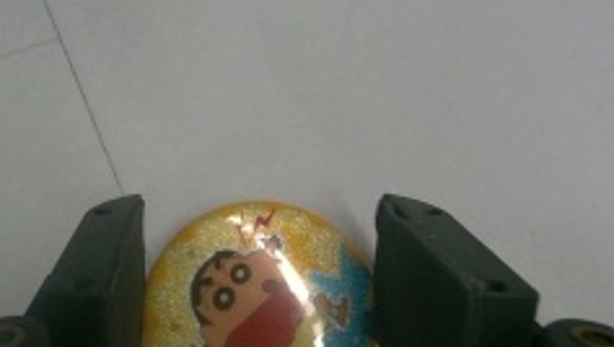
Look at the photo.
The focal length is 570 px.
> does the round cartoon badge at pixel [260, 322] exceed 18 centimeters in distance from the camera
no
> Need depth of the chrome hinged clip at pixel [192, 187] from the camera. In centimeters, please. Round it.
chrome hinged clip not found
